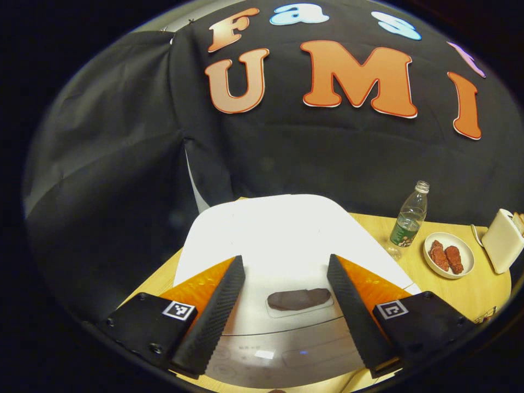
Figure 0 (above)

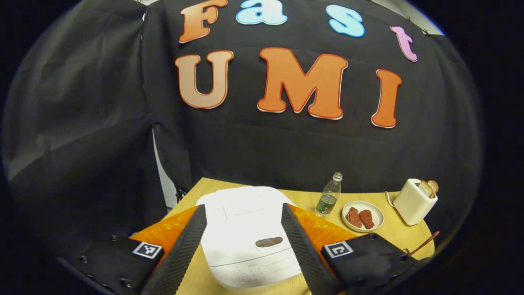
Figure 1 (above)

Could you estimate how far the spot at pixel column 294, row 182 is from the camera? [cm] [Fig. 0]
approximately 65.0 centimetres
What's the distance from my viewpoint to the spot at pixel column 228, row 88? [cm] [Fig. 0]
approximately 55.6 centimetres
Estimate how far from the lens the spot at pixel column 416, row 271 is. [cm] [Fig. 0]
approximately 25.0 centimetres
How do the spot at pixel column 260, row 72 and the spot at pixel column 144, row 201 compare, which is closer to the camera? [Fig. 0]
the spot at pixel column 260, row 72
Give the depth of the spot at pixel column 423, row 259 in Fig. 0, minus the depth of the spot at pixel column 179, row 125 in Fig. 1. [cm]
-55.6 centimetres
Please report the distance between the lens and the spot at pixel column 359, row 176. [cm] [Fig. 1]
approximately 70.6 centimetres
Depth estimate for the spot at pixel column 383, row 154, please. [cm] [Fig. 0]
approximately 43.3 centimetres
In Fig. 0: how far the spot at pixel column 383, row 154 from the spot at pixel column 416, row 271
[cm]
approximately 40.3 centimetres
